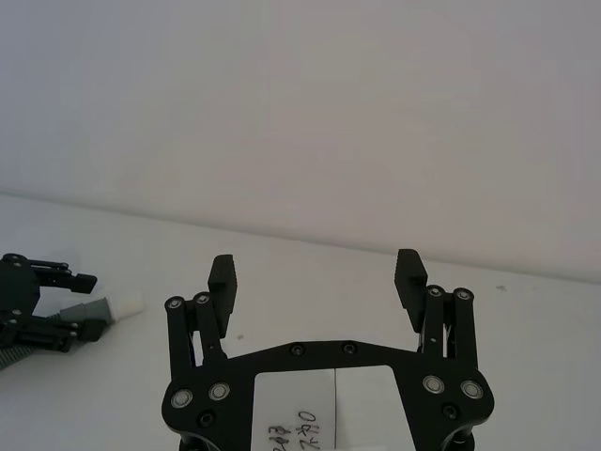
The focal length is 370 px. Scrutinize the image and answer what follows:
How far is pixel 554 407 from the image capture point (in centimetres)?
32.3

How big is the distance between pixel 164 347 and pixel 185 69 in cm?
31.8

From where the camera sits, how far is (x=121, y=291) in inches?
16.70

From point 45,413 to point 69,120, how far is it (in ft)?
1.281

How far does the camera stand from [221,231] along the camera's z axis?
532 millimetres

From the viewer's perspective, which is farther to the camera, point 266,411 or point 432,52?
point 432,52

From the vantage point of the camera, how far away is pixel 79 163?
0.550 metres

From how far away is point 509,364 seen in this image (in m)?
0.359

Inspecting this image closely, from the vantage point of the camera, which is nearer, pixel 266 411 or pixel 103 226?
pixel 266 411

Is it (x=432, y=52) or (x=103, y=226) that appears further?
(x=103, y=226)

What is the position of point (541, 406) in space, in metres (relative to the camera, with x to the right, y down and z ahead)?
(0.212, 0.160, 0.323)

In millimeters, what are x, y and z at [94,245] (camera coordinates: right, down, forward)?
(-280, 27, 493)

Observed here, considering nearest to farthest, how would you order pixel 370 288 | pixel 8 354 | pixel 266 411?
pixel 266 411 < pixel 8 354 < pixel 370 288

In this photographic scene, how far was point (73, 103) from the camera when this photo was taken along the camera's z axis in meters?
0.497

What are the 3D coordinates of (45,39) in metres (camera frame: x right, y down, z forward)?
(-0.320, -0.231, 0.455)

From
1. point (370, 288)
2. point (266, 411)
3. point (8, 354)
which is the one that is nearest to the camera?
point (266, 411)

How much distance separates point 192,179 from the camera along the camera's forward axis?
524mm

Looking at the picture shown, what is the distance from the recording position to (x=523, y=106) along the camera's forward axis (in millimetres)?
390

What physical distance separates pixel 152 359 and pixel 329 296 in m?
0.198

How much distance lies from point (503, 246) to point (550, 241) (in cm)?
5.4

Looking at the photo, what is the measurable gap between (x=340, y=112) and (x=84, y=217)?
0.405 metres

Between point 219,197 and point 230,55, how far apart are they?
0.630 ft

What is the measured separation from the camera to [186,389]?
0.352ft
